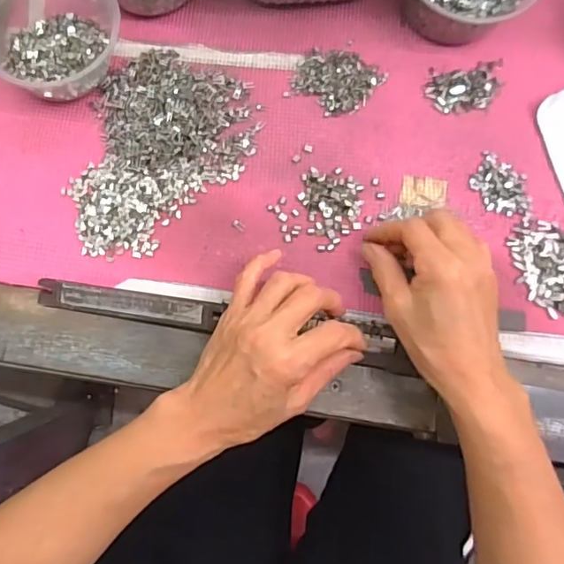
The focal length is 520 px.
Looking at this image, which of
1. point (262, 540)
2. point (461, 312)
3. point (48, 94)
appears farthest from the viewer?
point (262, 540)

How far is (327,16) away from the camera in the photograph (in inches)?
18.47

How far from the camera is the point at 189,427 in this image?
0.345 meters

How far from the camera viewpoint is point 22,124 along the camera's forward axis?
1.353 ft

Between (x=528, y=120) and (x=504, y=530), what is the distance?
1.044 feet

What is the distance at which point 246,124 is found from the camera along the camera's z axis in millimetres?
436

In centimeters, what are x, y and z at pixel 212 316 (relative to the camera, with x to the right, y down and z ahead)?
(-5.4, 2.4, 38.3)

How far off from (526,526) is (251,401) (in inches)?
6.70

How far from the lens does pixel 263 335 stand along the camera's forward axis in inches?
13.43

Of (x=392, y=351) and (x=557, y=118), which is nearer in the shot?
(x=392, y=351)

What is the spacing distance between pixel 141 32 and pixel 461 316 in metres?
0.361

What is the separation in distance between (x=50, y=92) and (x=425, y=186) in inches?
12.61

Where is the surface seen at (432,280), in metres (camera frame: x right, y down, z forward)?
(0.091, -0.003, 0.348)

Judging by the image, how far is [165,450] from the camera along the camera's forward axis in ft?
1.116

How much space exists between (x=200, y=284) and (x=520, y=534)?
25.4 centimetres

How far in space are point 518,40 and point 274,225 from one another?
285 millimetres

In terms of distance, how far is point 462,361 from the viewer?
34.7 cm

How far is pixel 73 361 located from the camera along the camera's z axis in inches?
15.27

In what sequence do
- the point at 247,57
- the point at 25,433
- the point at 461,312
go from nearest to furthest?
the point at 461,312 < the point at 247,57 < the point at 25,433

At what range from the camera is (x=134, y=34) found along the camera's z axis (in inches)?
17.58

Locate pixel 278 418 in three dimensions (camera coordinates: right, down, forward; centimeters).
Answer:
(-0.6, 8.8, 35.6)

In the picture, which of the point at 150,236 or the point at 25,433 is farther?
the point at 25,433

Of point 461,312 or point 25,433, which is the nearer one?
point 461,312
